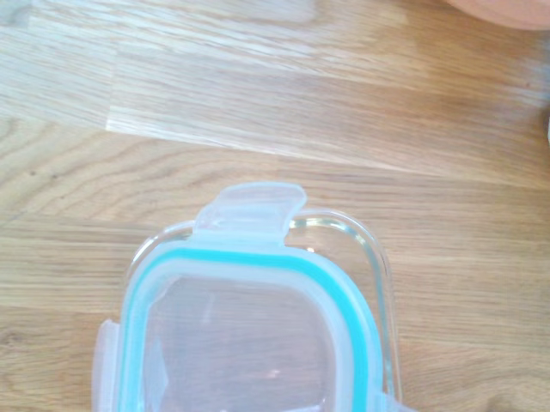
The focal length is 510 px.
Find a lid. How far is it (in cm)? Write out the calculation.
Location: (241, 321)
Endpoints: (125, 297), (387, 297)
Span in pixels = 387 − 125 = 262 px
True span ≈ 15.1 cm
Depth = focal length × true span / span in pixels = 510 × 15.1 / 262 = 29.4 cm
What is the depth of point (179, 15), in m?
0.304
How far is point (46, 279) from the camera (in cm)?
28.3
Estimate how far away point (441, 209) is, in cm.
31.8
